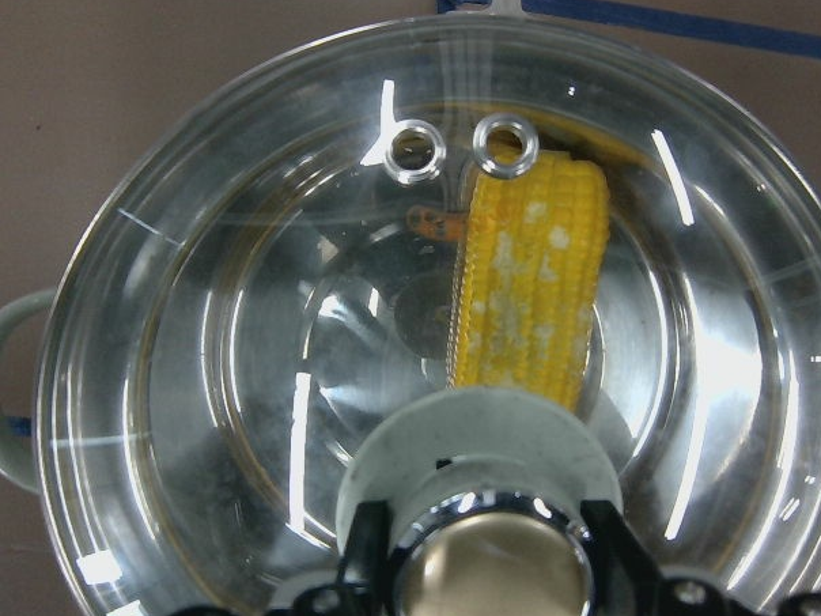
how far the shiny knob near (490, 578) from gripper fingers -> About 3.1 cm from the shiny knob near (490, 578).
